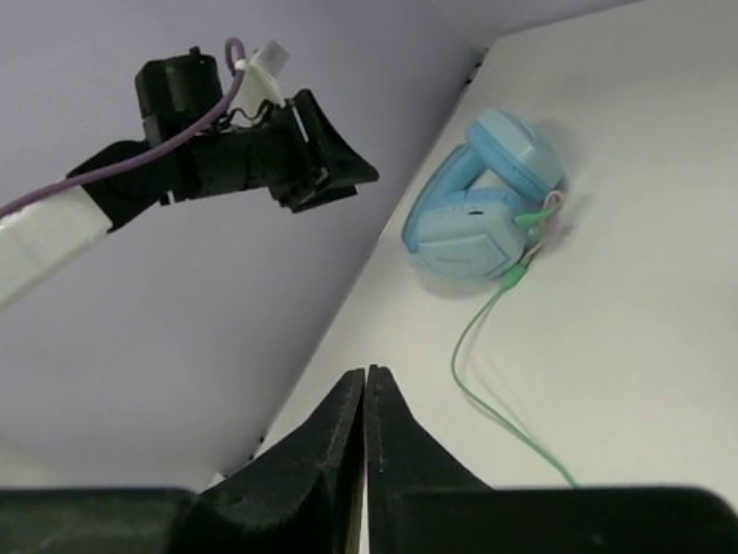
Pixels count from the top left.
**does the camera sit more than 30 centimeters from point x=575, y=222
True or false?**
True.

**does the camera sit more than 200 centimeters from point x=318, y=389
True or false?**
False.

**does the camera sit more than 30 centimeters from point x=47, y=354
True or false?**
True.

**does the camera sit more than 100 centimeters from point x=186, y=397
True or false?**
False.

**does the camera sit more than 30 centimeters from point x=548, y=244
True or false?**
True.

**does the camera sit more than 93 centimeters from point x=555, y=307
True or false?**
False.

